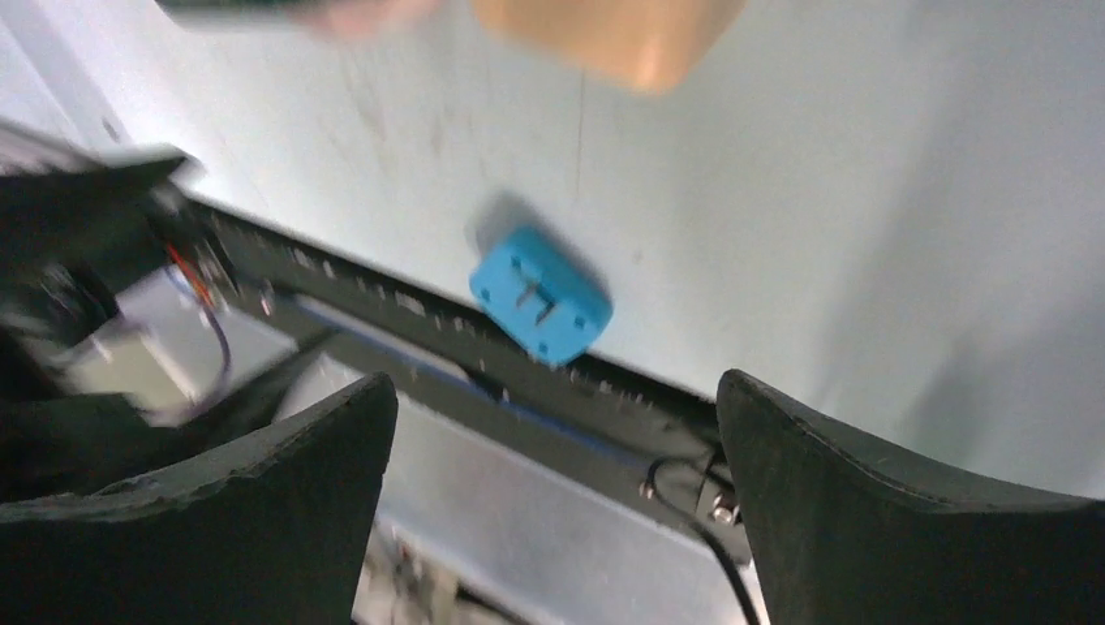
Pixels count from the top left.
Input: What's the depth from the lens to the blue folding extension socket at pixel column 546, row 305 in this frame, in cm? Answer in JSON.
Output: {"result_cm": 26.7}
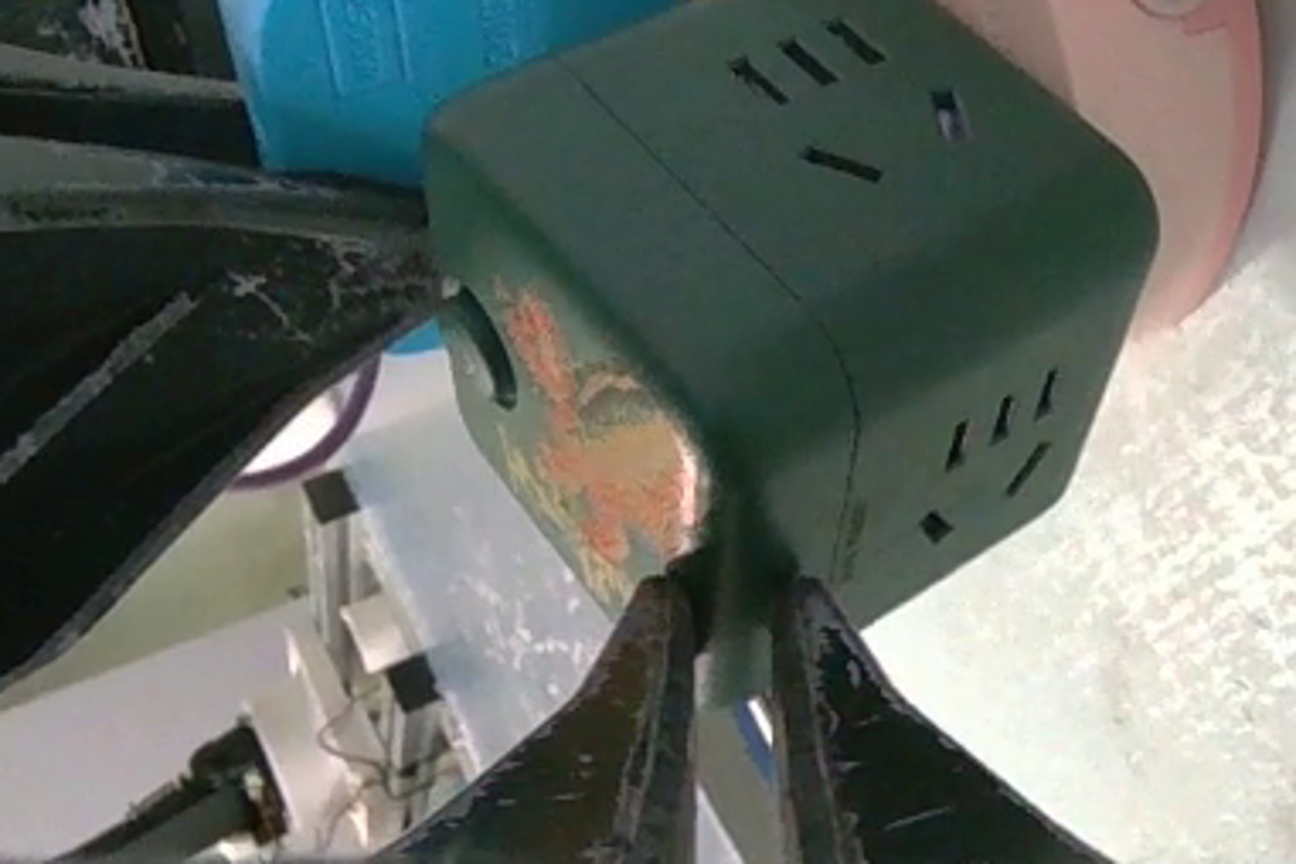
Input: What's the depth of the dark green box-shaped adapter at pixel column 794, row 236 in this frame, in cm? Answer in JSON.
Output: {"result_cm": 14.0}
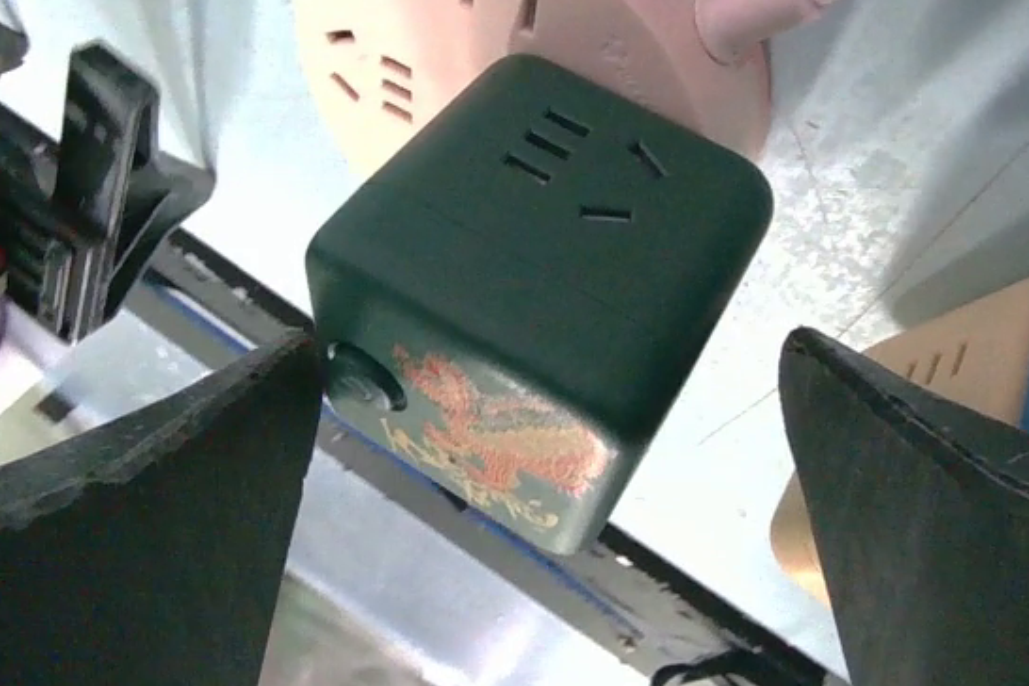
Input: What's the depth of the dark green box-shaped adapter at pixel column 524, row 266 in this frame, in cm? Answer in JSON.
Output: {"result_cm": 11.8}
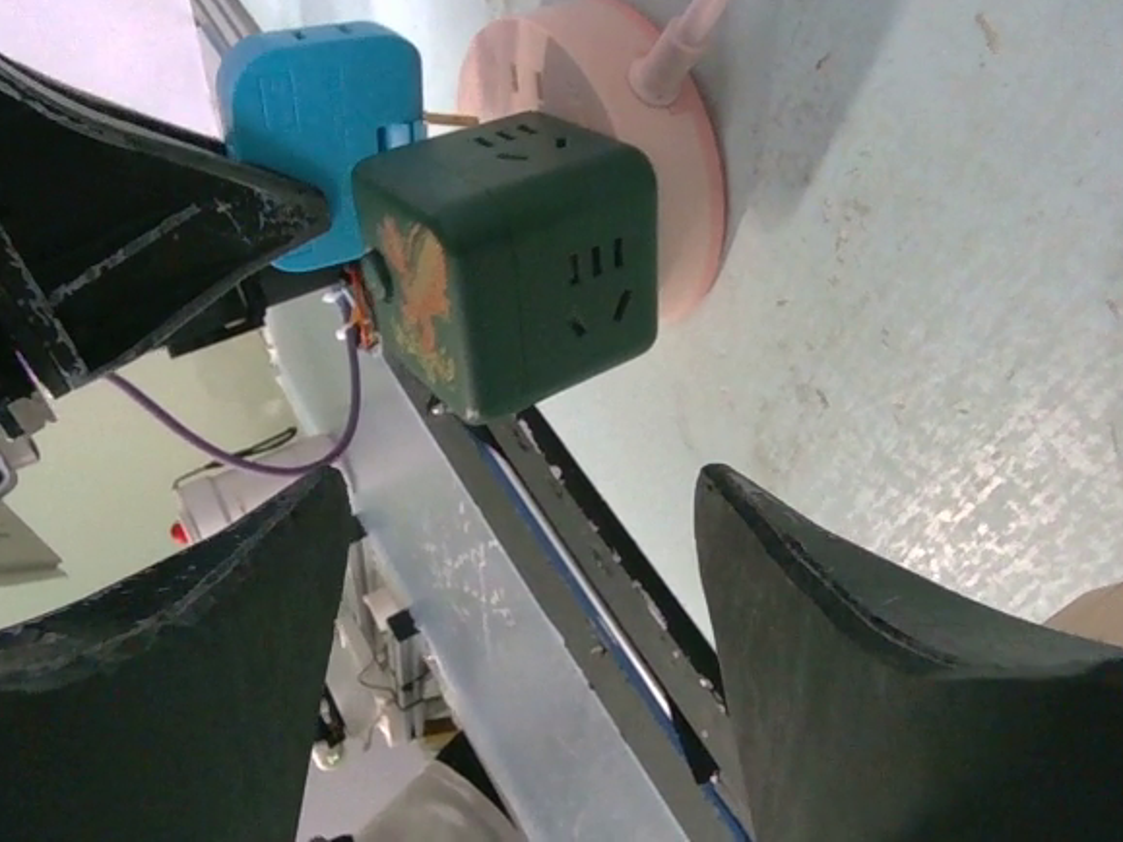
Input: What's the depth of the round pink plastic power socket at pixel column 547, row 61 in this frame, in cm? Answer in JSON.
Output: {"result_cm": 21.9}
